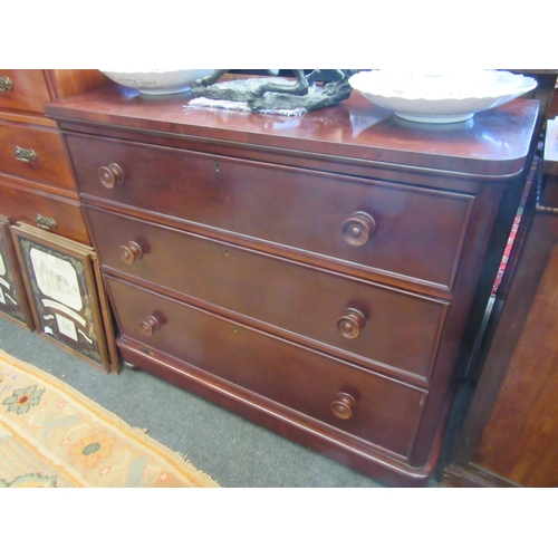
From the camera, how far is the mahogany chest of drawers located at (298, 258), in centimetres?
Somewhere near 134.7 centimetres.

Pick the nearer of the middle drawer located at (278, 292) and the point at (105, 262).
Looks like the middle drawer located at (278, 292).

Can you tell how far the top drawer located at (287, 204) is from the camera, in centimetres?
The camera is 128.9 centimetres from the top drawer located at (287, 204).

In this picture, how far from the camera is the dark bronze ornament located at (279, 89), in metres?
The camera is 1.368 metres from the dark bronze ornament located at (279, 89).

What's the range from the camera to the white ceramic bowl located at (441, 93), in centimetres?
Its depth is about 116.9 centimetres.

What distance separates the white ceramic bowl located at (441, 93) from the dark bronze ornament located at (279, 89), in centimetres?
Estimated: 38.2 centimetres.

